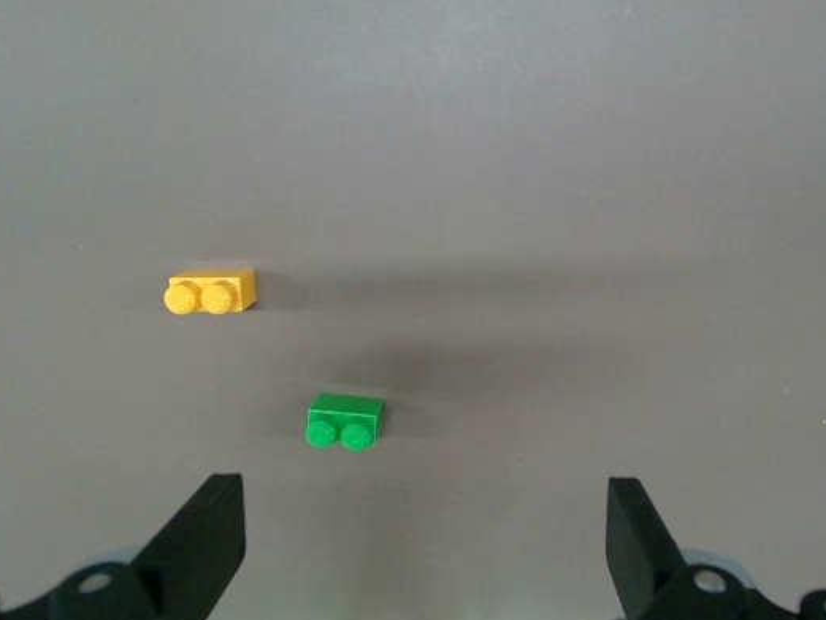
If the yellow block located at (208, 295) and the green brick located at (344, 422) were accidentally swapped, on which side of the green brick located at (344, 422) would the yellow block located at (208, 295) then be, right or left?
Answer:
right
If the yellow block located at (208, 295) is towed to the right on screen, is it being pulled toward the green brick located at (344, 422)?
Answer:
yes
